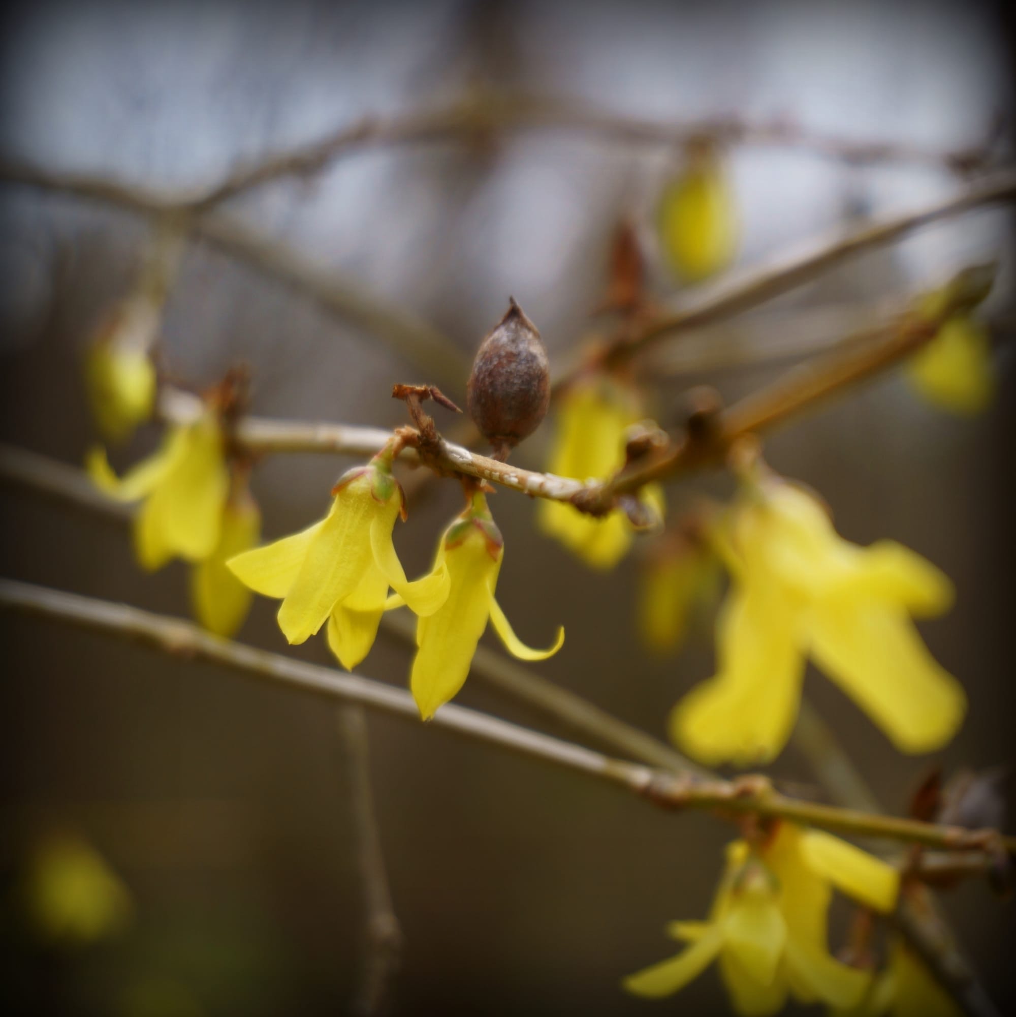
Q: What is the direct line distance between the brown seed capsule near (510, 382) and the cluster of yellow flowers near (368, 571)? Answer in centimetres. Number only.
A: 2.3
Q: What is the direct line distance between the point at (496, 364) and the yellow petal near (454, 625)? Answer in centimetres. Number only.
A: 2.5
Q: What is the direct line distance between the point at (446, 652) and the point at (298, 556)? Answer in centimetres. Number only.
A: 1.9
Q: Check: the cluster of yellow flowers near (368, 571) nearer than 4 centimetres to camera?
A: no
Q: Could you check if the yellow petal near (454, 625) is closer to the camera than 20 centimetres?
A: yes
